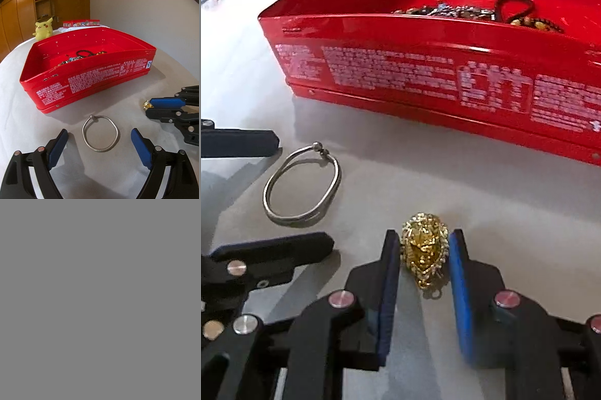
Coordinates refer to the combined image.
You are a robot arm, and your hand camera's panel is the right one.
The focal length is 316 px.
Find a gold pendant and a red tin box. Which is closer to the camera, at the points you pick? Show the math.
Gold pendant: pixel (424, 248), depth ≈ 11.9 cm
Red tin box: pixel (474, 85), depth ≈ 14.0 cm
Compare the depths: 11.9 < 14.0
Answer: gold pendant
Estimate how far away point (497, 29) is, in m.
0.11
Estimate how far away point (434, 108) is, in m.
0.17
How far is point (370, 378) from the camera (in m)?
0.10
